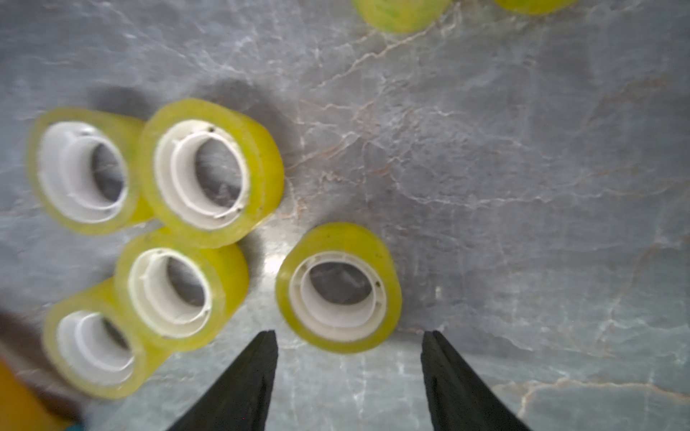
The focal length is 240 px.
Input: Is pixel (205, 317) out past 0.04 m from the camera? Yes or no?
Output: yes
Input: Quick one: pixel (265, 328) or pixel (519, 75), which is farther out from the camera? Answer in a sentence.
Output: Pixel (265, 328) is the more distant one.
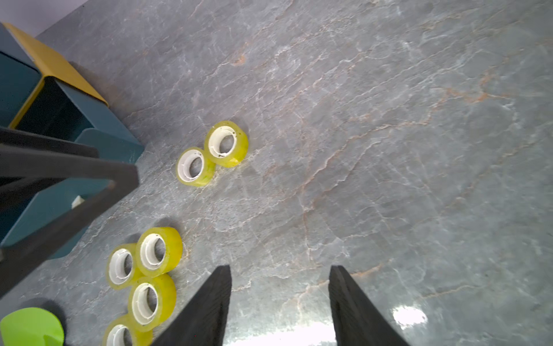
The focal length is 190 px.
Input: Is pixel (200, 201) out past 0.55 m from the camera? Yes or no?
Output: no
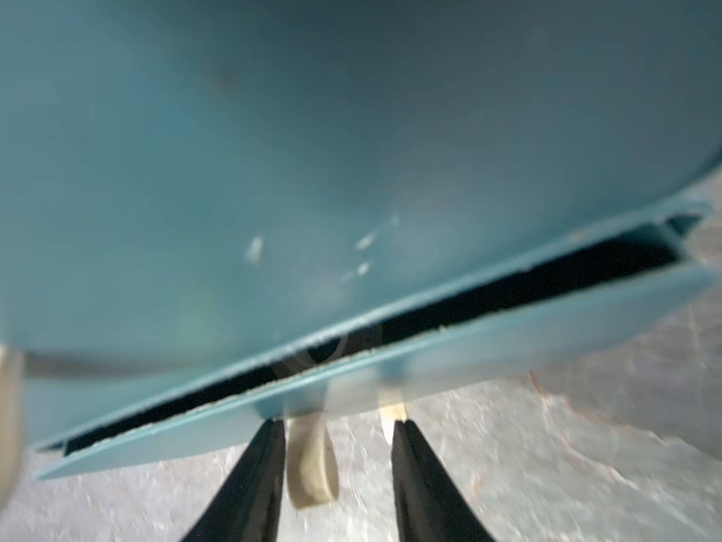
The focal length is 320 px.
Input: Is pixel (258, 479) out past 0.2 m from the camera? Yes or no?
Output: no
